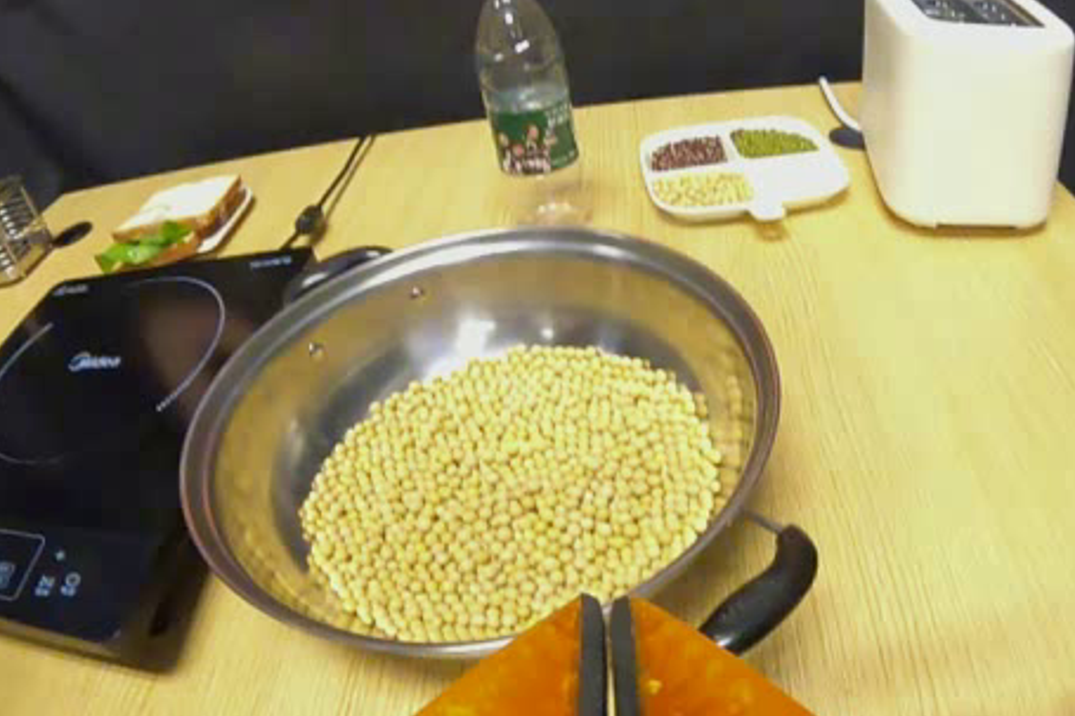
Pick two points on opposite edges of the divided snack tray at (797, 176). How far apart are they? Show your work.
Actual size: about 15.5 cm
Edges: (645, 182), (840, 159)
Apparent size = sqrt((840 - 645)^2 + (182 - 159)^2) = 196 px
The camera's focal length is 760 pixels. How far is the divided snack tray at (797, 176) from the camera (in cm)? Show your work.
Depth = focal length * actual size / apparent size = 760 * 15.5 / 196 = 60.1 cm
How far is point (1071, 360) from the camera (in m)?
0.362
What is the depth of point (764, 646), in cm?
26.0
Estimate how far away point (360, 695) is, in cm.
25.4
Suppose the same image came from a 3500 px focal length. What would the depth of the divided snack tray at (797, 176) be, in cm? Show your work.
Depth = focal length * actual size / apparent size = 3500 * 15.5 / 196 = 276.8 cm
